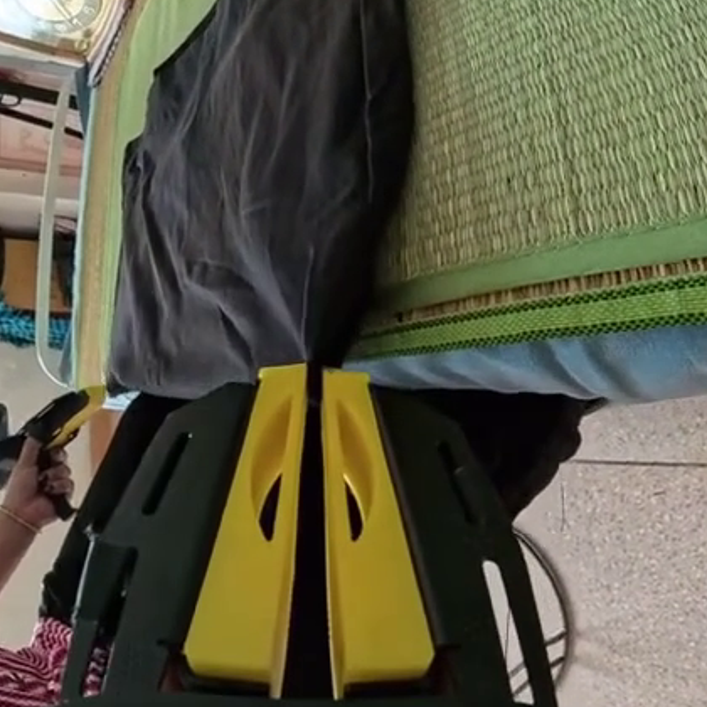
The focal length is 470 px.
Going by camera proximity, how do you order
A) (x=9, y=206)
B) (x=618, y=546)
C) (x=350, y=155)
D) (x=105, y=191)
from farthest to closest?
(x=9, y=206) → (x=105, y=191) → (x=618, y=546) → (x=350, y=155)

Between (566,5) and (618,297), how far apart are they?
11.0cm

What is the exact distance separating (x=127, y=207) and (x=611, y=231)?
0.565 metres

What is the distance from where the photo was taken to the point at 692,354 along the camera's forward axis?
4.90 inches

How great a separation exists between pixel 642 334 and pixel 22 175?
7.296ft

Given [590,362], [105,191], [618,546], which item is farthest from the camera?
[105,191]

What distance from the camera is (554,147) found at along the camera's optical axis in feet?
0.473

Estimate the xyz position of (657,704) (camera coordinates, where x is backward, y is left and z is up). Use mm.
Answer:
(-448, -426, -452)

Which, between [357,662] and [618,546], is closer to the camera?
[357,662]

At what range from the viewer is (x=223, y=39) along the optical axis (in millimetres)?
341

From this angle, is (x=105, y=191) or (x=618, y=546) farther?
(x=105, y=191)

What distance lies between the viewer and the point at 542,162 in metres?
0.148

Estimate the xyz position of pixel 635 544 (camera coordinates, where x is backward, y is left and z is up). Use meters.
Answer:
(-0.517, -0.368, -0.234)

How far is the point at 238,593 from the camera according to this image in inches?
2.52

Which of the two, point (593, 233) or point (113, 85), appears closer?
point (593, 233)

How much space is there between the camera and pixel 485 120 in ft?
0.544

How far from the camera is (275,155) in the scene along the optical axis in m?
0.248

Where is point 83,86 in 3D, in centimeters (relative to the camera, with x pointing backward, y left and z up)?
(-94.9, 65.0, 68.2)

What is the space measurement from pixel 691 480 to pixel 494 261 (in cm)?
50.5

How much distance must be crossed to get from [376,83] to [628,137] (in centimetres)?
11.6

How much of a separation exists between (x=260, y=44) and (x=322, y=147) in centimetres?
13.3

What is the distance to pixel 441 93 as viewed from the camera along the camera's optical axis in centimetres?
18.3

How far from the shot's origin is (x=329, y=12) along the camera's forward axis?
22.4 cm
